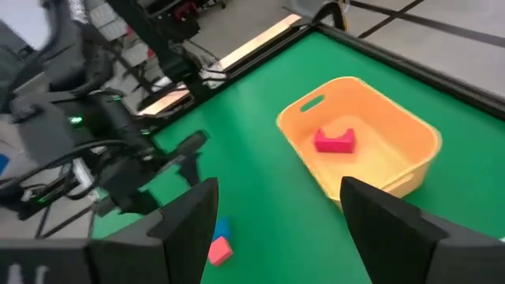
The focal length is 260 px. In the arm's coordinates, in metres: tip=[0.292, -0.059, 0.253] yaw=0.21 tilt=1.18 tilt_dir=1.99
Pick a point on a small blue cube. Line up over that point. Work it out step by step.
Small blue cube: pixel (222, 231)
Where the gripper would land: below the image
Gap right in the image ≈ -0.185 m
Gap up in the image ≈ 0.119 m
Image right, in the arm's axes = (cos(yaw), sin(yaw)) = (cos(0.21), sin(0.21)) = (0.978, 0.208)
Image up, in the arm's axes = (-sin(yaw), cos(yaw)) = (-0.208, 0.978)
Move = gap right · image right + gap up · image up = -0.185 · (0.978, 0.208) + 0.119 · (-0.208, 0.978) = (-0.206, 0.078) m
Goal = tip + move = (0.292, -0.059) + (-0.206, 0.078) = (0.086, 0.019) m
Distance to move = √((-0.206)² + 0.078²) = 0.220 m
Already lined up (within 0.02 m)? 0.220 ≥ 0.02, so no
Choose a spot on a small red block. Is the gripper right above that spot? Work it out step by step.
Small red block: pixel (219, 252)
Where the gripper would land: below the image
Gap right in the image ≈ -0.184 m
Gap up in the image ≈ 0.086 m
Image right, in the arm's axes = (cos(yaw), sin(yaw)) = (cos(0.21), sin(0.21)) = (0.978, 0.208)
Image up, in the arm's axes = (-sin(yaw), cos(yaw)) = (-0.208, 0.978)
Move = gap right · image right + gap up · image up = -0.184 · (0.978, 0.208) + 0.086 · (-0.208, 0.978) = (-0.198, 0.046) m
Goal = tip + move = (0.292, -0.059) + (-0.198, 0.046) = (0.094, -0.013) m
Distance to move = √((-0.198)² + 0.046²) = 0.203 m
Lined up (within 0.02 m)? 0.203 ≥ 0.02, so no
